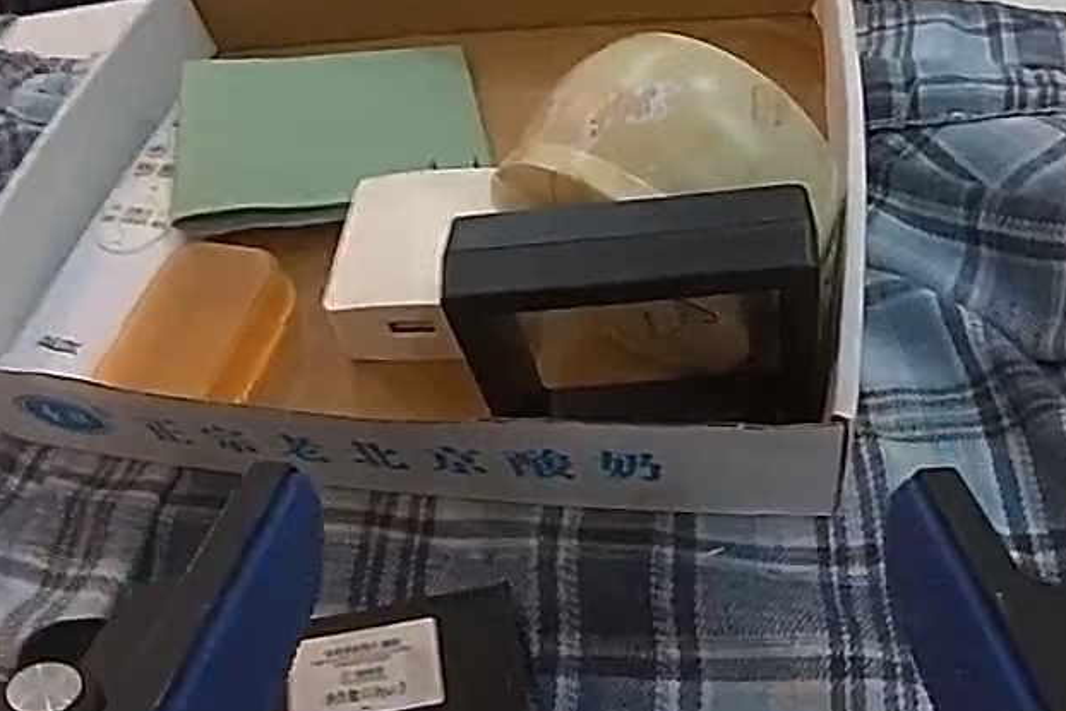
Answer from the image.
Operator: If the camera may only move in a straight line, which of the flat green folder or the pale cream dome-shaped shell is the shorter trip to bump?
A) the pale cream dome-shaped shell
B) the flat green folder
Robot: A
Operator: Coming at the flat green folder from the side opposite the pale cream dome-shaped shell: is that the right or left in the camera image?
A) right
B) left
Robot: B
Operator: If the flat green folder and the pale cream dome-shaped shell were slid sideways until both sat on one line of sight from the camera, which would block the view of the other, the pale cream dome-shaped shell or the flat green folder?
A) the flat green folder
B) the pale cream dome-shaped shell
Robot: B
Operator: If you stood in front of the camera looking at it, would the flat green folder be on your left?
A) yes
B) no
Robot: B
